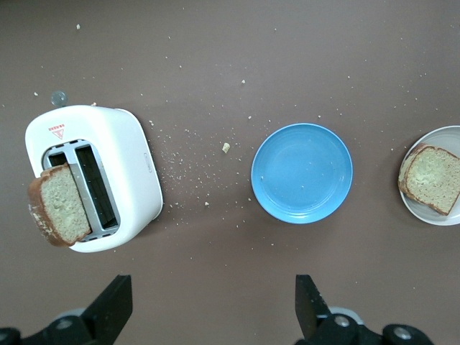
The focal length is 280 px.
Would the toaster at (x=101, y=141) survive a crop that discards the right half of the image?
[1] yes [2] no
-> 1
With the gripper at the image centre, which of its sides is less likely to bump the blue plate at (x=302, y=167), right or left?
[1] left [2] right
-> 1
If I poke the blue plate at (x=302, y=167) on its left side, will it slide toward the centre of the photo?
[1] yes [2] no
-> 2
